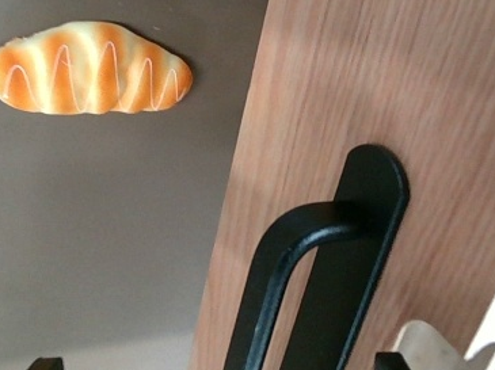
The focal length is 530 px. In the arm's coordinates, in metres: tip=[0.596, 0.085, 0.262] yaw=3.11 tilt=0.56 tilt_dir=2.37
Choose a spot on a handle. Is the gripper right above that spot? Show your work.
Handle: pixel (307, 338)
Going straight down, the gripper lands at: (89, 90)
Offset right in the picture ≈ 0.036 m
Offset up in the picture ≈ -0.021 m
Picture right, in the arm's axes = (cos(yaw), sin(yaw)) = (cos(3.11), sin(3.11)) = (-1.000, 0.032)
Picture up, in the arm's axes = (-sin(yaw), cos(yaw)) = (-0.032, -1.000)
Move = offset right × picture right + offset up × picture up = 0.036 × (-1.000, 0.032) + (-0.021) × (-0.032, -1.000) = (-0.035, 0.022) m
Goal = tip + move = (0.596, 0.085) + (-0.035, 0.022) = (0.561, 0.107) m
Length of the move = √((-0.035)² + 0.022²) = 0.041 m
Lined up (within 0.02 m)? 0.041 ≥ 0.02, so no
